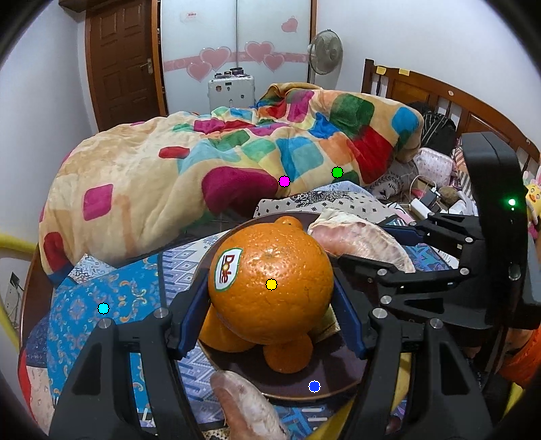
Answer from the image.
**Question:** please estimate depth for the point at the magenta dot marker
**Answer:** approx. 44.9 cm

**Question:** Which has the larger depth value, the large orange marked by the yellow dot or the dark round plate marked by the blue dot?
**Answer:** the dark round plate

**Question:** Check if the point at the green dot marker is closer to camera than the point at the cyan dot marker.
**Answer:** no

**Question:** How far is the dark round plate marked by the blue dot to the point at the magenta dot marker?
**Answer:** approx. 39.5 cm

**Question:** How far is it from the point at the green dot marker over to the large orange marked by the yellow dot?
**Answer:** approx. 45.7 cm

